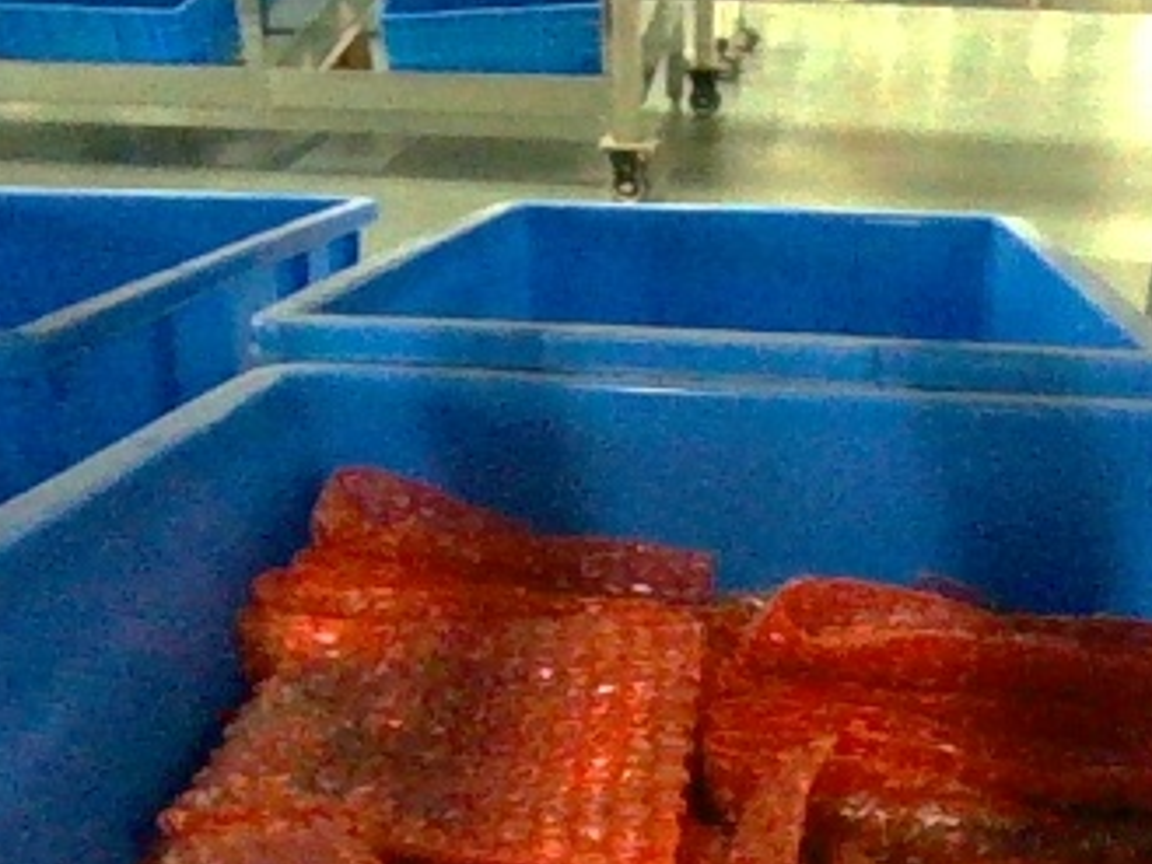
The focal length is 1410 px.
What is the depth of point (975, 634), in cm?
40.5
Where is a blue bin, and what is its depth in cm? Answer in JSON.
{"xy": [47, 358], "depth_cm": 54.4}
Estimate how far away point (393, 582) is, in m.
0.455
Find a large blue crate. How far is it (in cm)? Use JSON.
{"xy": [537, 288], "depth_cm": 90.7}
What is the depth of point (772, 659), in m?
0.413
